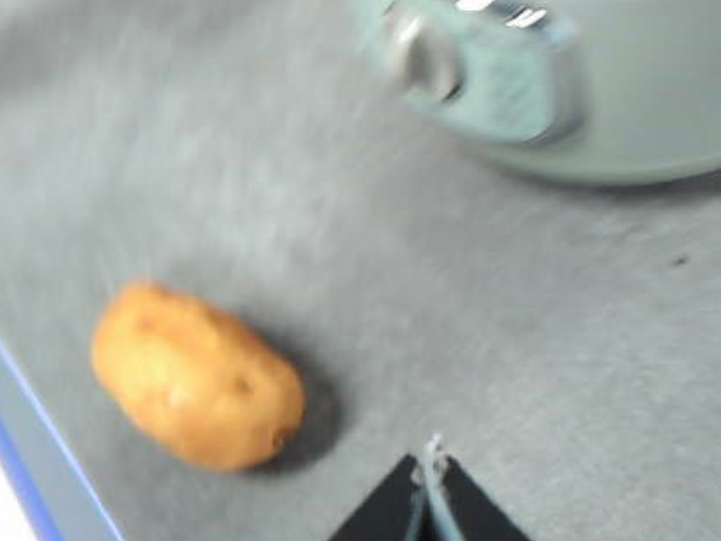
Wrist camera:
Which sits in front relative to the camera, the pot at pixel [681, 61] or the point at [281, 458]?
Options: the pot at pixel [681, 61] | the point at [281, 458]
the pot at pixel [681, 61]
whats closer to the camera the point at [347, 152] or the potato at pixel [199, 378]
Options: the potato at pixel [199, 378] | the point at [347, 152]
the potato at pixel [199, 378]
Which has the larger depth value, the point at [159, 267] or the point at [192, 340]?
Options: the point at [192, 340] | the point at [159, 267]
the point at [159, 267]
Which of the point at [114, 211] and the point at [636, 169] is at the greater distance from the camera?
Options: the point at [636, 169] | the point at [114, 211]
the point at [114, 211]
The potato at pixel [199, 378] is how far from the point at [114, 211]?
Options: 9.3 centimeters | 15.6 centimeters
15.6 centimeters
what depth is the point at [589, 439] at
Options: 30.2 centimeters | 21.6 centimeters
30.2 centimeters
